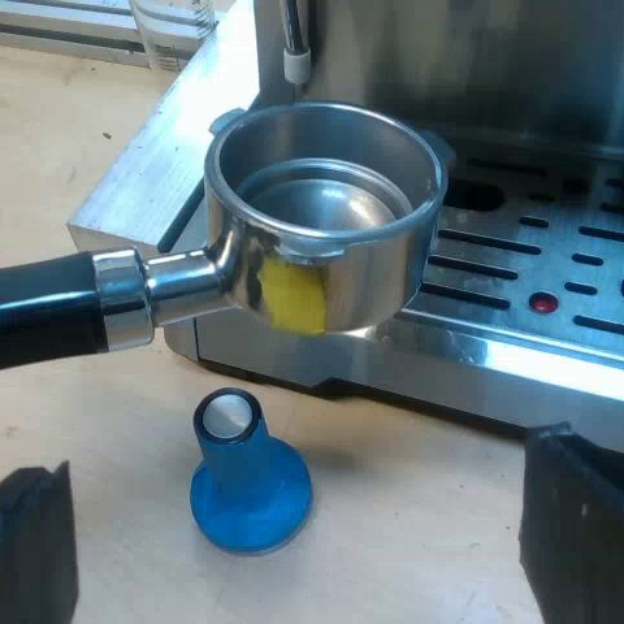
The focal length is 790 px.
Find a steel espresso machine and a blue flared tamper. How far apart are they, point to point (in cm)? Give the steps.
Steel espresso machine: pixel (581, 78), depth ≈ 33.8 cm
Blue flared tamper: pixel (243, 488), depth ≈ 30.1 cm
Gap in the image plane ≈ 21.8 cm
Depth gap = 33.8 - 30.1 = 3.7 cm
Straight-line distance = √(gap in the image plane² + depth gap²) = √(21.8² + 3.7²) = 22.1 cm
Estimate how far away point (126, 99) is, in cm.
52.0
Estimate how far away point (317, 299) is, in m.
0.187
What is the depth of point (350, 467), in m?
0.340
